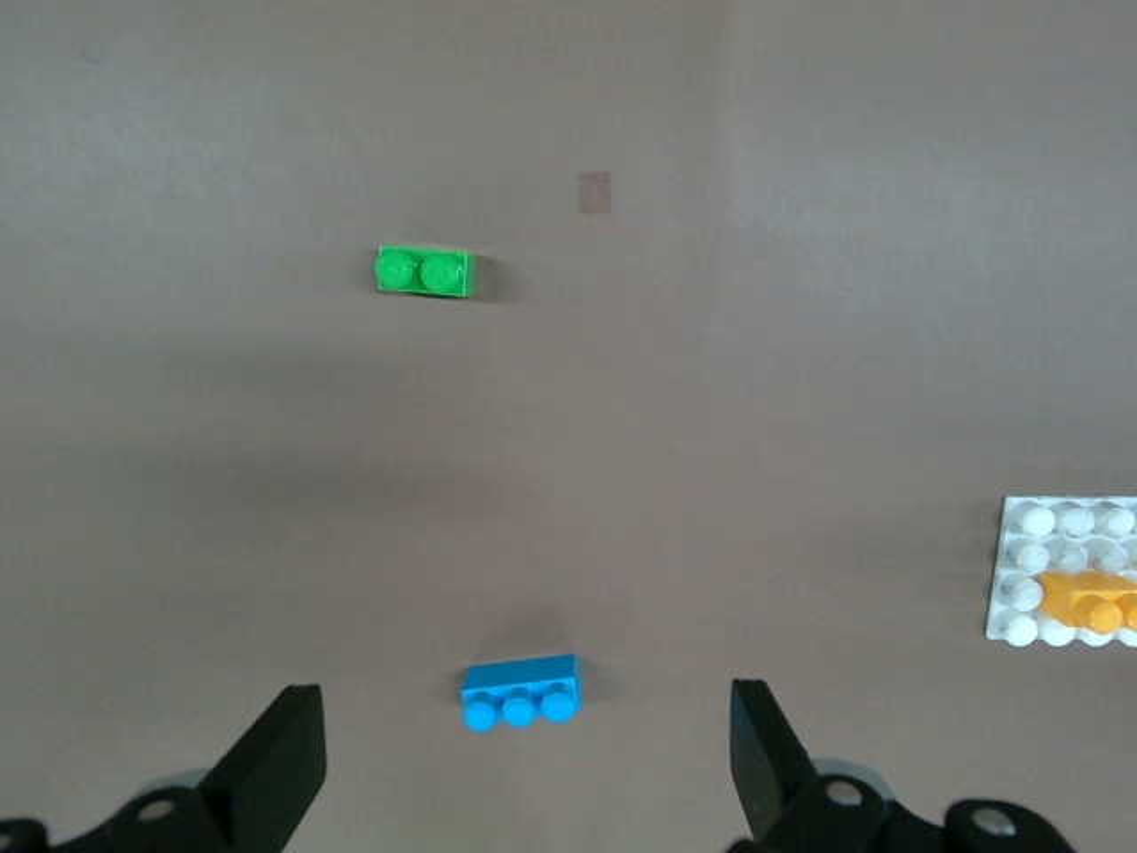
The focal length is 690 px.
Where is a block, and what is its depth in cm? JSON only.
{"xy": [516, 692], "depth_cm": 55.8}
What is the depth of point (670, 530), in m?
0.567
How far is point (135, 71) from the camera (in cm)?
49.3
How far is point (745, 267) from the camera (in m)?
0.521
